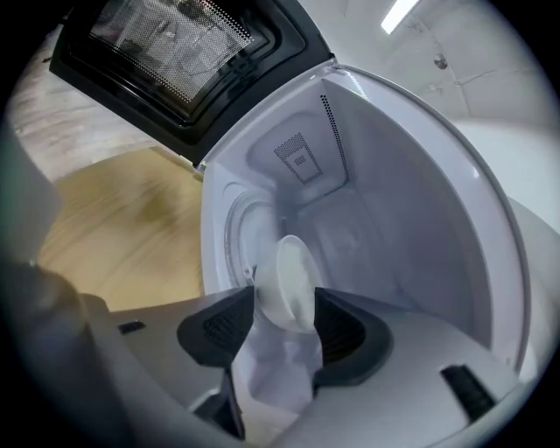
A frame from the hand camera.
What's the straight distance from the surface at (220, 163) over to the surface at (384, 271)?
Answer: Around 38.8 centimeters
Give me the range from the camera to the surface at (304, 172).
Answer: Around 29.3 centimeters
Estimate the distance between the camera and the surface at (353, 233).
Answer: Around 30.9 centimeters
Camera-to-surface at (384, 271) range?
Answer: Around 24.8 centimeters
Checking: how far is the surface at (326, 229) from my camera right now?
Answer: Around 35.3 centimeters
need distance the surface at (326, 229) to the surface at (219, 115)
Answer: Around 33.6 centimeters
